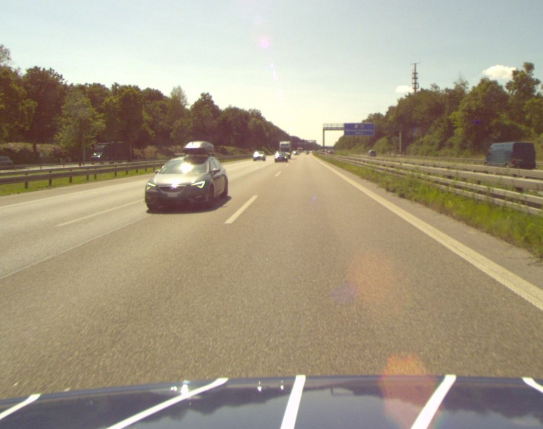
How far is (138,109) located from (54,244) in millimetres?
53379

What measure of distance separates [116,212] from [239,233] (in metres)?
5.31

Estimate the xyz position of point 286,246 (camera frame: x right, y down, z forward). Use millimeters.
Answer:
(285, 522, 7734)

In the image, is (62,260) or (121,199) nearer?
(62,260)

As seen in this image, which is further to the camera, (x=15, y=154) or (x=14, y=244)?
(x=15, y=154)

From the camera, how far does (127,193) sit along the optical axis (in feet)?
62.9

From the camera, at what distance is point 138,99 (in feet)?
192

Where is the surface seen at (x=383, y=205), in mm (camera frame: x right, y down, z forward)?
(3165, -291, 12233)

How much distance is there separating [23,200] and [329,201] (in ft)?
38.8

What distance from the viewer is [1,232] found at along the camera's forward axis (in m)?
10.4

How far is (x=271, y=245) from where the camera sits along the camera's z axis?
7963 mm

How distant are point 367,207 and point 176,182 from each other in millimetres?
5215

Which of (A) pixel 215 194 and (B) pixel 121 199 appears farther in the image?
(B) pixel 121 199

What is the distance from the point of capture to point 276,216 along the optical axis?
11324 mm

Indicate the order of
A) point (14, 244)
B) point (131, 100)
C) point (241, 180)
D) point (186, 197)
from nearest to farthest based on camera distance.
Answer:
point (14, 244), point (186, 197), point (241, 180), point (131, 100)

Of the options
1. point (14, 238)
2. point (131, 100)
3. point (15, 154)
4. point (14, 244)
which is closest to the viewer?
point (14, 244)

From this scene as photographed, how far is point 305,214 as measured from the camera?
11.0m

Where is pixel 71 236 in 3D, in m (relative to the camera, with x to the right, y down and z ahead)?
(-4.06, 0.39, 9.52)

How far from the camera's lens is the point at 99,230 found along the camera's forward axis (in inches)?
397

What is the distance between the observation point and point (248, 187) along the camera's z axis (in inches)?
771

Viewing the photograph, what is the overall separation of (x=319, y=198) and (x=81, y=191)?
39.8ft

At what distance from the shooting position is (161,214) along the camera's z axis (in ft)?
40.6

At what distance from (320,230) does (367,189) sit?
8040 millimetres
